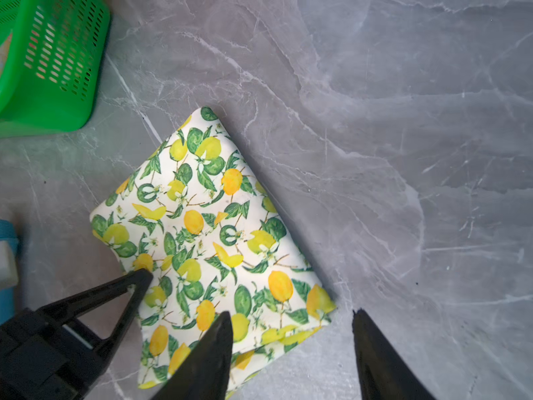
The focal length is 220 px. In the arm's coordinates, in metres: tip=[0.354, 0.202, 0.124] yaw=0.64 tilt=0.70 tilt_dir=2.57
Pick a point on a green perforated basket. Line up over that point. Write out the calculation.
Green perforated basket: pixel (50, 69)
Where the gripper would land: (330, 280)
Gap right in the image ≈ -0.321 m
Gap up in the image ≈ 0.217 m
Image right, in the arm's axes = (cos(yaw), sin(yaw)) = (cos(0.64), sin(0.64)) = (0.802, 0.597)
Image up, in the arm's axes = (-sin(yaw), cos(yaw)) = (-0.597, 0.802)
Move = gap right * image right + gap up * image up = -0.321 * (0.802, 0.597) + 0.217 * (-0.597, 0.802) = (-0.387, -0.018) m
New position = tip + move = (0.354, 0.202) + (-0.387, -0.018) = (-0.033, 0.184) m
Distance to move = sqrt((-0.387)^2 + (-0.018)^2) = 0.387 m
Lined up to begin with (within 0.02 m)? 0.387 >= 0.02, so no
